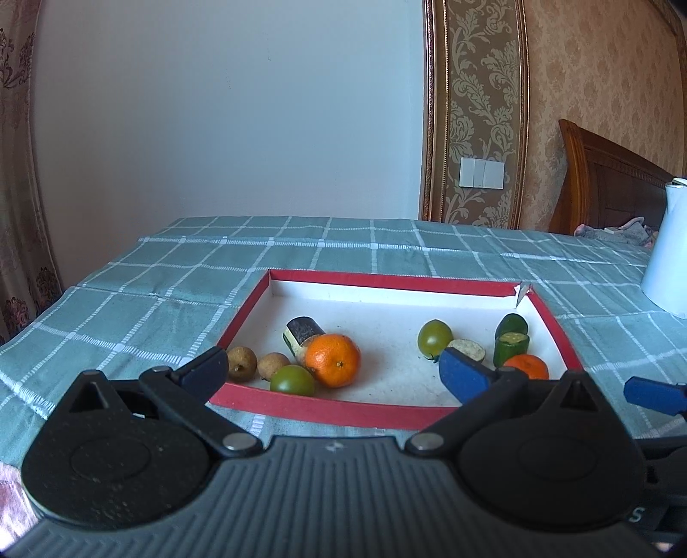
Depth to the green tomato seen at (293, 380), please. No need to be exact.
~0.22 meters

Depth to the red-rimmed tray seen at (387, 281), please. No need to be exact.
~0.37 meters

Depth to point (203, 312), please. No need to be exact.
~0.35 meters

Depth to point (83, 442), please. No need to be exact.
~0.05 meters

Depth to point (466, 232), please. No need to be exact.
~0.64 meters

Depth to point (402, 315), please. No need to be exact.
~0.34 meters

